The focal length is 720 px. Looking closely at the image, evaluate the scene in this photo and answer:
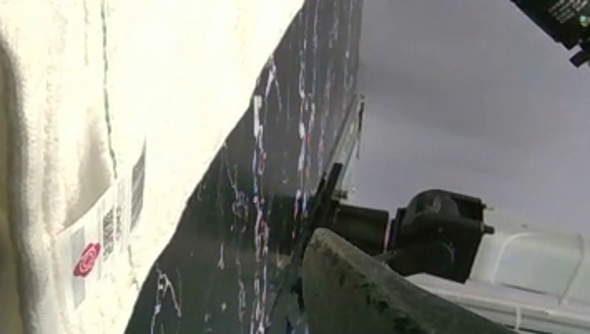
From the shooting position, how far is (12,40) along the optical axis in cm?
10.9

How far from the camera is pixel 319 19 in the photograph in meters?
0.560

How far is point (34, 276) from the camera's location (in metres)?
0.135

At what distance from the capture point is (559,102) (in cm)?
95.8

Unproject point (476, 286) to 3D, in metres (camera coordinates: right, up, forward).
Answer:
(0.163, -0.111, 0.720)

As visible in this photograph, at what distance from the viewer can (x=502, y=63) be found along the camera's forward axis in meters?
0.946

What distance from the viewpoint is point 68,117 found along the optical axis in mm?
138

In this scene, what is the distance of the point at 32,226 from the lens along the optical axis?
129mm

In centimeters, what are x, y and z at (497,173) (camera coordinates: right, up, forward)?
(25.7, -0.8, 101.4)

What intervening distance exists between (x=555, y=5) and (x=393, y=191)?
0.476 metres

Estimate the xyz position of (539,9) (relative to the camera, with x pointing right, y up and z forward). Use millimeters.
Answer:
(189, 126, 618)

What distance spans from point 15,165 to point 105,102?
0.043 meters

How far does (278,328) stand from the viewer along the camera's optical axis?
1.832 ft

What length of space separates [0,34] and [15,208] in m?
0.035

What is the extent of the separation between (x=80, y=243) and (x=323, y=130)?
1.726 ft

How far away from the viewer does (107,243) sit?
168 mm

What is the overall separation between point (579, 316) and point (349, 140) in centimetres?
32.7
